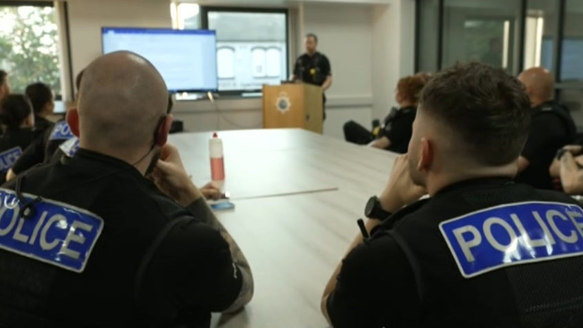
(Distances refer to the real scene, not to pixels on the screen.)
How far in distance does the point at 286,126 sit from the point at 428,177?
19.1 ft

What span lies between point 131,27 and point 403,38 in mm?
3608

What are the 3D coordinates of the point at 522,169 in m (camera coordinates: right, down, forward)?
(1.19, 0.03, 2.74)

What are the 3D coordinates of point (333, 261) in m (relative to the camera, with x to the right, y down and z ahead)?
(0.11, 0.26, 1.41)

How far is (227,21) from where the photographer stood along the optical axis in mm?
7258

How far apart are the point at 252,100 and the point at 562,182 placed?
529 cm

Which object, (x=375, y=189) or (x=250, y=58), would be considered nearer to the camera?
(x=375, y=189)

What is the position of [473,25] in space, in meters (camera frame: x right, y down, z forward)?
(2.33, -1.77, 6.77)

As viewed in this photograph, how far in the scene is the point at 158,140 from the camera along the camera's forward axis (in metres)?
1.01

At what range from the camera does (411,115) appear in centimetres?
372

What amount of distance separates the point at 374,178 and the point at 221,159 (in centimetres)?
73

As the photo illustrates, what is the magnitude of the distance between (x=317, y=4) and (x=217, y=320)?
6.58 m

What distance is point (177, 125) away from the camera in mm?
6074

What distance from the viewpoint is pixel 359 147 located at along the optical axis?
346 cm

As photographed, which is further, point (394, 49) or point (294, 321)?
point (394, 49)

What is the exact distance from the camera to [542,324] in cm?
78

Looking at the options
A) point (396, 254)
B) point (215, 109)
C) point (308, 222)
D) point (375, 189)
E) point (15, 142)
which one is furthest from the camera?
point (215, 109)

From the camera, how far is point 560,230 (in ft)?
2.76

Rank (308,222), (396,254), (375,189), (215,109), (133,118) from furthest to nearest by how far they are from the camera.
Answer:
1. (215,109)
2. (375,189)
3. (308,222)
4. (133,118)
5. (396,254)

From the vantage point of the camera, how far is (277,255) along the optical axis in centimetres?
146

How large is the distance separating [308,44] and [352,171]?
4429 millimetres

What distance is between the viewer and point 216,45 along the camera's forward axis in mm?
6949
